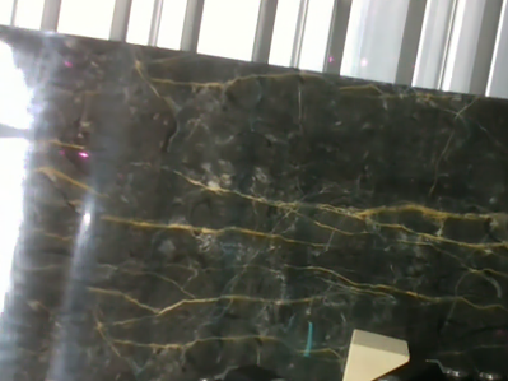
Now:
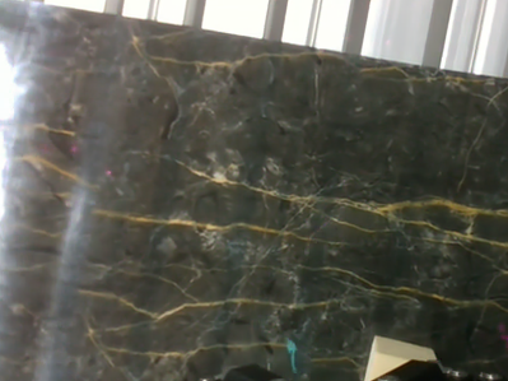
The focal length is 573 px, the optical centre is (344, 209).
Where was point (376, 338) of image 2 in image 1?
[355, 331]
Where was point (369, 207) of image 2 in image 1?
[349, 211]
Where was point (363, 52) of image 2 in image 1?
[342, 73]
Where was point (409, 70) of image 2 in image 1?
[383, 88]
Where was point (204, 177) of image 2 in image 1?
[199, 186]
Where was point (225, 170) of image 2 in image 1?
[219, 179]
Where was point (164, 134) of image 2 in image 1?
[164, 147]
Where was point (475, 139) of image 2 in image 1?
[444, 149]
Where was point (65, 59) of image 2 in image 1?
[75, 81]
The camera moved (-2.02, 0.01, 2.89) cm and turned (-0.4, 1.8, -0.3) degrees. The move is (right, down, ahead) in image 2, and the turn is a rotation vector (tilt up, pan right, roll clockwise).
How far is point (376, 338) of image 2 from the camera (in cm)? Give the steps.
Match in image 1: (355, 331)
Lens distortion: small
Without the rotation = (355, 331) rotated by (0.4, -1.8, 0.3) degrees = (336, 327)
Parallax in x = 336 - 376 = -40 px
Pixels from centre = 336 - 344 = -8 px
Depth = (focal length * move right - pixels from centre * move ahead) / parallax = (573 * (-2.02) - (-8) * 2.89) / (-40) = (-1157.46 - (-23.12)) / (-40) = -1134.34 / (-40) = 28.4 cm
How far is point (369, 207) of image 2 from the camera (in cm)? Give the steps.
Match in image 1: (349, 211)
Lens distortion: small
Without the rotation = (349, 211) rotated by (0.4, -1.8, 0.3) degrees = (331, 207)
Parallax in x = 331 - 369 = -38 px
Pixels from centre = 331 - 344 = -13 px
Depth = (focal length * move right - pixels from centre * move ahead) / parallax = (573 * (-2.02) - (-13) * 2.89) / (-38) = (-1157.46 - (-37.57)) / (-38) = -1119.89 / (-38) = 29.5 cm
